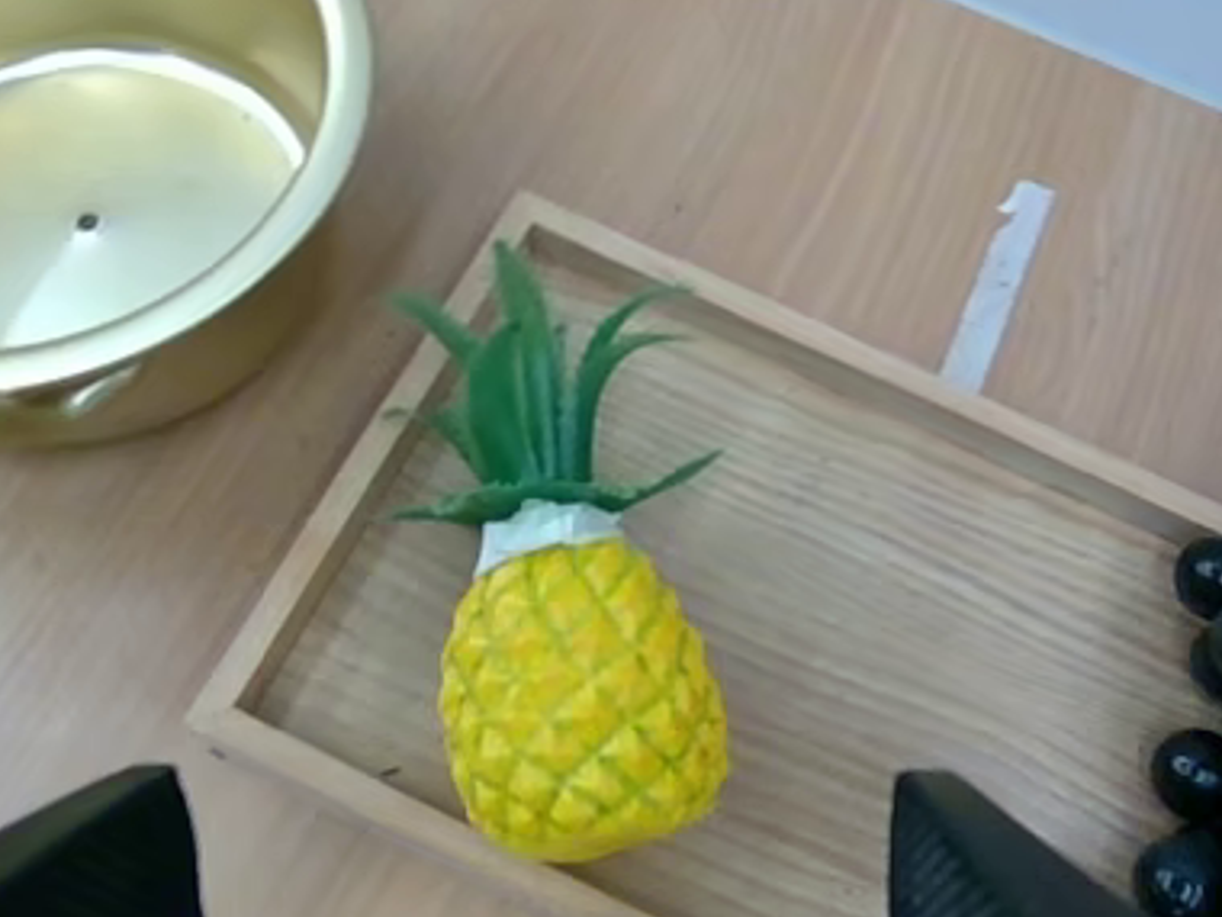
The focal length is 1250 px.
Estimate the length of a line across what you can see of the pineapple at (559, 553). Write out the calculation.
Actual span ≈ 11.4 cm
Edge pixels: (551, 321), (571, 861)
Apparent span = sqrt((571 - 551)^2 + (861 - 321)^2) = 540 px
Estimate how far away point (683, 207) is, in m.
0.365
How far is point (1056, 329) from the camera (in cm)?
36.0
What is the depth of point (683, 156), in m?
0.372
